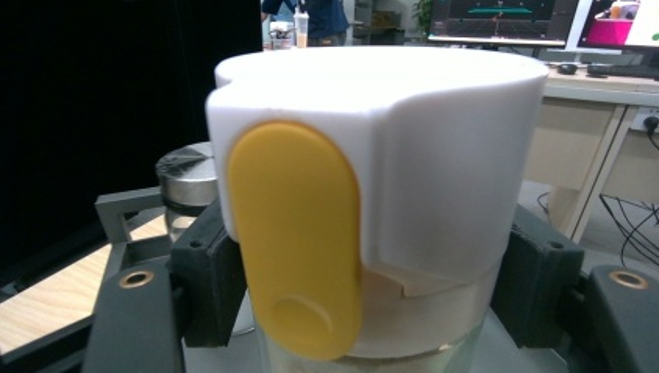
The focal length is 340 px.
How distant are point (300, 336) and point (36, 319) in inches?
18.89

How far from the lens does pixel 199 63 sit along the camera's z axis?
4.373 ft

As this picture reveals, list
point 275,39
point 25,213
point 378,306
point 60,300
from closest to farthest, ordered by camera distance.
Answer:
1. point 378,306
2. point 60,300
3. point 25,213
4. point 275,39

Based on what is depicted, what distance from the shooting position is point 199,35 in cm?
128.7

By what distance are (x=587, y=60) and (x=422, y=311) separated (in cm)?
201.4

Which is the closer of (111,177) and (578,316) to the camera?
(578,316)

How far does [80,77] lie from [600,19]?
210.5cm

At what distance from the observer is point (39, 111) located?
3.445 ft

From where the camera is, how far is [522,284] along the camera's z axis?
0.251ft

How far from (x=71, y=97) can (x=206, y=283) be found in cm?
140.4

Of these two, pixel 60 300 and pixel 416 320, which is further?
pixel 60 300

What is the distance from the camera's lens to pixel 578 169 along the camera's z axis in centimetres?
137.9

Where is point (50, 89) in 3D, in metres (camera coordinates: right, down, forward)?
(-0.889, -0.309, 1.073)

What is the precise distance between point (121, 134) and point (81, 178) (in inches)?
8.95

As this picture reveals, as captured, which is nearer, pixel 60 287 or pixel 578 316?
pixel 578 316

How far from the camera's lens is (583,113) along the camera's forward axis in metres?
1.300

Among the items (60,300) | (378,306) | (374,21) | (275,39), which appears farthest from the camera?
(374,21)

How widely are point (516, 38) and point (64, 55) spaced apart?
1.895 meters

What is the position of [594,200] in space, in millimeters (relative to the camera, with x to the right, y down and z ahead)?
(1080, 57, 1375)

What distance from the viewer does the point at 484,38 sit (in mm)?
1713

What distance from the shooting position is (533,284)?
73 millimetres

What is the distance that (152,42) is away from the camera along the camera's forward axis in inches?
55.40

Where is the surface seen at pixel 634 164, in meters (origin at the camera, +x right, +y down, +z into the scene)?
(1.179, -0.084, 1.303)
